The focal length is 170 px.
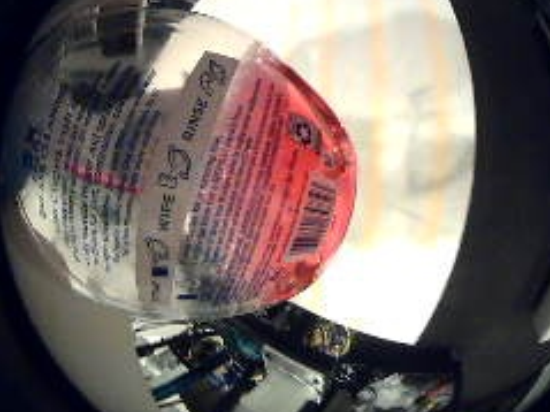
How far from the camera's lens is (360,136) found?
0.166m

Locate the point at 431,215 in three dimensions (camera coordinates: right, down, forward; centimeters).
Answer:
(15.5, 1.6, 13.3)

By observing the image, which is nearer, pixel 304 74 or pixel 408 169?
pixel 408 169

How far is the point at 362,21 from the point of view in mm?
121

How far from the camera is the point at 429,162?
12.4 centimetres

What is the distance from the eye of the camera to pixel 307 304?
27.9 cm

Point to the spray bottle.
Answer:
(187, 169)

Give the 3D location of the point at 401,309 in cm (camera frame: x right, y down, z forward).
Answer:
(15.2, 14.3, 17.3)

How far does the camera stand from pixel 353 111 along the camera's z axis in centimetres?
16.4

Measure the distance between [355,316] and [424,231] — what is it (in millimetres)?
165

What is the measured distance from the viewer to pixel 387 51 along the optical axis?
117 mm

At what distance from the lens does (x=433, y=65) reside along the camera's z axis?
9.1cm

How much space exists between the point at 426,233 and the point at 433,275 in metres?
0.054

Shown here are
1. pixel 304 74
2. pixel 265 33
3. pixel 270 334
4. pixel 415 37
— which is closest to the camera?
pixel 415 37

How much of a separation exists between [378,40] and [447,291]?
0.311 m

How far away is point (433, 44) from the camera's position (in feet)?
0.264

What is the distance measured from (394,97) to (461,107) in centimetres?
7.2

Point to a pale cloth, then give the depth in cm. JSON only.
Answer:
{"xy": [383, 100], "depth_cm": 13.9}

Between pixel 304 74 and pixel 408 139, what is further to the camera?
pixel 304 74
